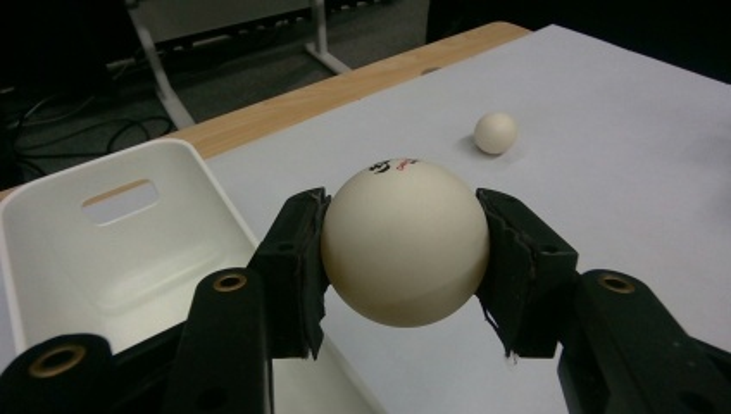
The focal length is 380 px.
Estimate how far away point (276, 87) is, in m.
1.740
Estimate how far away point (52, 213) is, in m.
0.212
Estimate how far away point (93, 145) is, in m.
1.439
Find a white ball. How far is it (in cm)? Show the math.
Position in the image: (495, 128)
Endpoints: (474, 133), (516, 133)
Apparent size = 516 - 474 = 42 px
Actual size ~ 3.8 cm
Depth = focal length * actual size / apparent size = 380 * 3.8 / 42 = 34.4 cm
